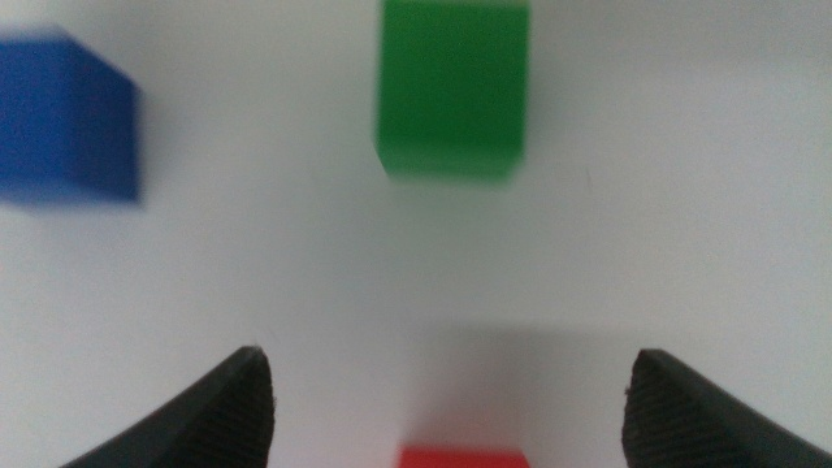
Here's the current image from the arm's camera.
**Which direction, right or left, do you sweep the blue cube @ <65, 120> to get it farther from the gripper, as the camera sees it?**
left

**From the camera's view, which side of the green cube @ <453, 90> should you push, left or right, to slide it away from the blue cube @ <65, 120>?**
left

